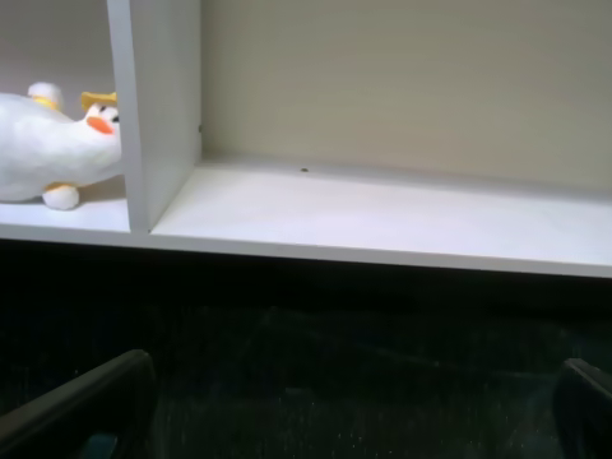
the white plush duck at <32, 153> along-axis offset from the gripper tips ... 8 in
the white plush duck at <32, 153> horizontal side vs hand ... left
